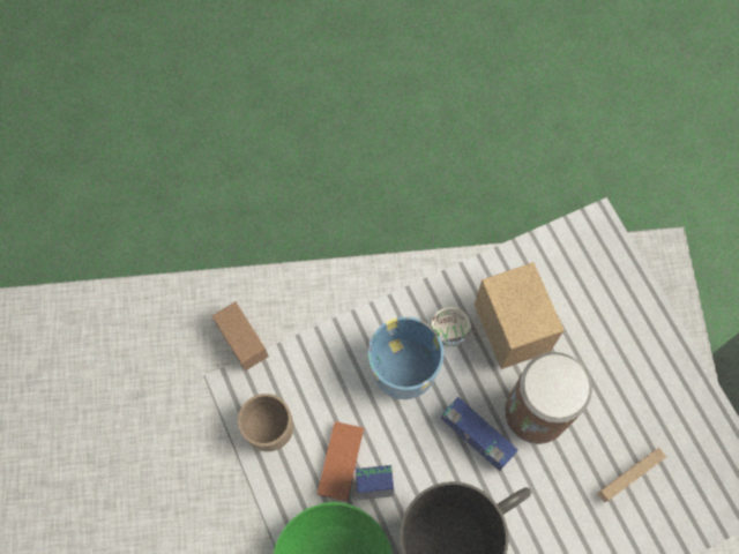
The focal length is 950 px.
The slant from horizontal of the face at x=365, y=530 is 53 degrees.
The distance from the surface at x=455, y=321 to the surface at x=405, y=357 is 6.7cm.
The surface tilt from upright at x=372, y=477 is 90 degrees.
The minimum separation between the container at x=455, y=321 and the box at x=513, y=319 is 1.5cm.
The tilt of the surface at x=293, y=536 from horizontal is 56 degrees.
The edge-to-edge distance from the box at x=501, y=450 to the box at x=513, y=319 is 5.9cm.
